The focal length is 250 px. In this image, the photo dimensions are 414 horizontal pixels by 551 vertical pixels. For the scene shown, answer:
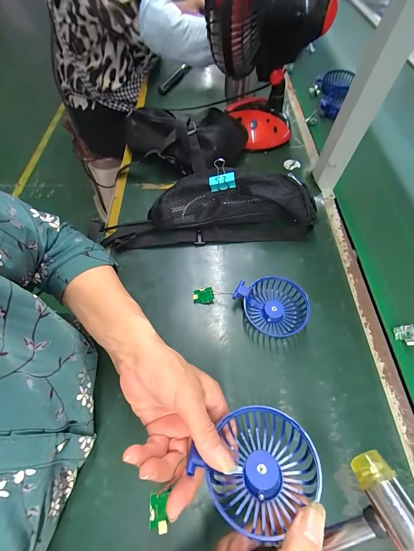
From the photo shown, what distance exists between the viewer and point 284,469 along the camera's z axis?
0.710 feet

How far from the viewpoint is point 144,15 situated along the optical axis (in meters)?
0.610

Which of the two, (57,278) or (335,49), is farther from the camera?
(335,49)

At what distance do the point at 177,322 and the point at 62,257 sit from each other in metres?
0.176

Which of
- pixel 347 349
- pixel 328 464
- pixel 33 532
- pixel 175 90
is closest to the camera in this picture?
pixel 33 532

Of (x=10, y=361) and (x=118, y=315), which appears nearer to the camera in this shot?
(x=10, y=361)

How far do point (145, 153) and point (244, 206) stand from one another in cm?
23.5

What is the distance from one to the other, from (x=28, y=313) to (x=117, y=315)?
0.079m

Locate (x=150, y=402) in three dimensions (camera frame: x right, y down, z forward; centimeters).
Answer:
(-5.4, 12.1, 23.5)

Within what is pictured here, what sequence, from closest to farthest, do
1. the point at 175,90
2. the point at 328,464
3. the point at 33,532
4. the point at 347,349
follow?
the point at 33,532 < the point at 328,464 < the point at 347,349 < the point at 175,90

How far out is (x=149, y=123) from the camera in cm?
51.4

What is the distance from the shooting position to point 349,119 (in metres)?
0.377

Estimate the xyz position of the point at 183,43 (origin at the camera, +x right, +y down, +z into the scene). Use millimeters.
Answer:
(-54, -544, 580)

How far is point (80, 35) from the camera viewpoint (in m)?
0.652

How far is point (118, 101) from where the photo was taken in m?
0.761

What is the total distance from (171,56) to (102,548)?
95.4cm

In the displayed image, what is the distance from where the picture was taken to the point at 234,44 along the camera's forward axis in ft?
1.310

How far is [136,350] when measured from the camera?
236mm

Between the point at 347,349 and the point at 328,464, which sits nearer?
the point at 328,464

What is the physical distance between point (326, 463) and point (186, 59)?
2.856ft

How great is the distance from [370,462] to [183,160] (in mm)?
533

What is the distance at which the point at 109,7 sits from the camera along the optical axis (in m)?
0.578

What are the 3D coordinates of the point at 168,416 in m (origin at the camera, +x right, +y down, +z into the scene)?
(-0.037, 0.136, 0.239)
